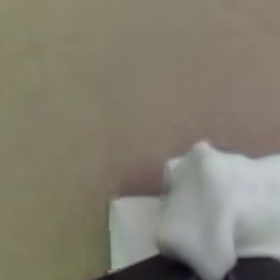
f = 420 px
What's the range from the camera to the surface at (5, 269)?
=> about 20.3 cm
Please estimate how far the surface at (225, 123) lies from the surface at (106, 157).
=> about 6.8 cm
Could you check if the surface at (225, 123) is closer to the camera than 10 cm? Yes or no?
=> no
